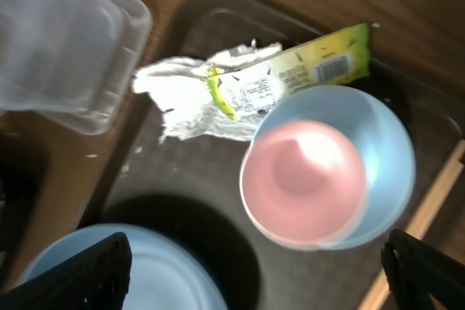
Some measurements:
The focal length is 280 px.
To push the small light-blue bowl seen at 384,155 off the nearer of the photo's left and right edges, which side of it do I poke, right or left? left
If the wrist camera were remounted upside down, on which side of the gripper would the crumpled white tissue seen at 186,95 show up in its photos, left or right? right
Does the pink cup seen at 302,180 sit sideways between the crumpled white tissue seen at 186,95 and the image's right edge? yes
